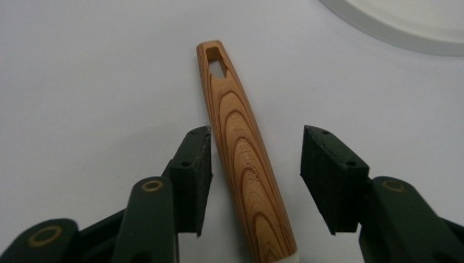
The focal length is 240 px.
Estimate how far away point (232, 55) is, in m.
0.15
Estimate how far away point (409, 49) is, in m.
0.16
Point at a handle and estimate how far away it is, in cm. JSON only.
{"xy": [244, 159], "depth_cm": 10.8}
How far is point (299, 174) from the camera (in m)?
0.13
